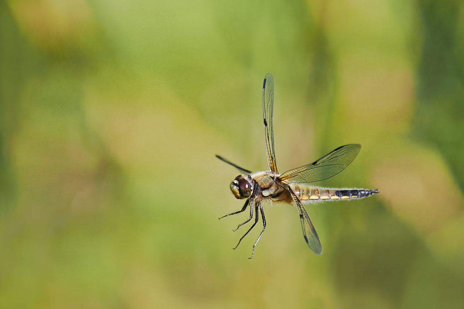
**How far into the scene is the dragonfly, counting from the camera? Use inches. Leave out the unit.**
5

**Looking at this photo, what's the depth of the point at (x=36, y=38)? Use inches. Leave out the unit.**
5

**From where this photo was taken, how far away is the point at (x=43, y=188)? Use inches. Leave out the unit.**
5

**What's the distance to the point at (x=34, y=264) from the camera position? Use inches. Leave out the unit.**
5

**The point at (x=397, y=81) — depth? Use inches. Leave out the unit.**
6

